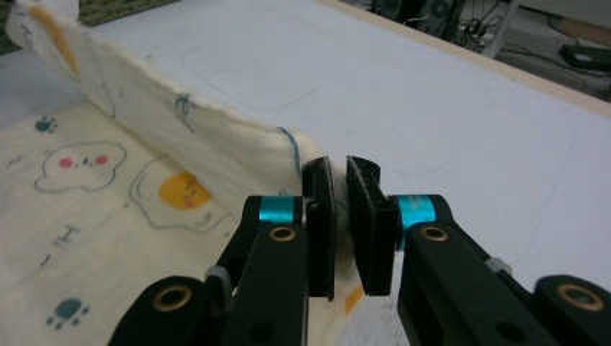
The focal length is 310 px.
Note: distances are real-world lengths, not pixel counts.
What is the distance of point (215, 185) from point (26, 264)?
0.368 feet

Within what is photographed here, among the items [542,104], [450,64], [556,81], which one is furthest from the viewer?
[556,81]

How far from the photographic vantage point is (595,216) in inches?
8.44

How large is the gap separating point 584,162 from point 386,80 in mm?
179

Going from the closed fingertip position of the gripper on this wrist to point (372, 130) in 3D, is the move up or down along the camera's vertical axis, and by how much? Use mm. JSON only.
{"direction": "up", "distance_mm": 45}

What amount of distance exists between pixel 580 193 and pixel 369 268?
0.238 meters

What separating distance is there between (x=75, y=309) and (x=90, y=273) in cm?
1.9

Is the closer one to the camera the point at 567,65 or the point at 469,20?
the point at 567,65

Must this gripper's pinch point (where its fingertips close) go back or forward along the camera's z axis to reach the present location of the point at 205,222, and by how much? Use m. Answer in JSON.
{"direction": "forward", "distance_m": 0.085}

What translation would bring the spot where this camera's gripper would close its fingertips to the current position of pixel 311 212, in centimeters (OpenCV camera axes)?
(-0.7, 0.2, -3.3)

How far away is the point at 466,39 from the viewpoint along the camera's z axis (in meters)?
1.816

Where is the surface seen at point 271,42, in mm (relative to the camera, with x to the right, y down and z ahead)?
(-38, -151, 359)

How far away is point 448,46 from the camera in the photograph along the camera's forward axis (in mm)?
400

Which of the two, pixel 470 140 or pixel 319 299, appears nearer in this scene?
pixel 319 299

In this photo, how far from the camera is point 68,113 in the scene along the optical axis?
10.28 inches

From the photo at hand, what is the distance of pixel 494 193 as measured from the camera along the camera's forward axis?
0.224 meters

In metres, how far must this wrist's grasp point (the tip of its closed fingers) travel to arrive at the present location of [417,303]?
0.052

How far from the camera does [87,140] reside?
0.241 m

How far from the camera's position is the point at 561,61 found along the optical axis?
1710 millimetres

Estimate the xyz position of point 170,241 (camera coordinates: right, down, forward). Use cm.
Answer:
(-8.1, 4.1, 18.8)

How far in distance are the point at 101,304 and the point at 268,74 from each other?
237 mm

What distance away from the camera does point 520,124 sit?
27.7 cm

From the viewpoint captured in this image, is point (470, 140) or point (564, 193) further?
point (470, 140)

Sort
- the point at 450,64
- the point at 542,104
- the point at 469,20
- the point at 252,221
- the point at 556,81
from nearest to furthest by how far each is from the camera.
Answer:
1. the point at 252,221
2. the point at 542,104
3. the point at 450,64
4. the point at 556,81
5. the point at 469,20

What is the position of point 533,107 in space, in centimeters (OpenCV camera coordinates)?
(21.9, -6.3, 29.6)

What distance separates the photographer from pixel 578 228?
0.207m

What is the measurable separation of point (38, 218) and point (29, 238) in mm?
14
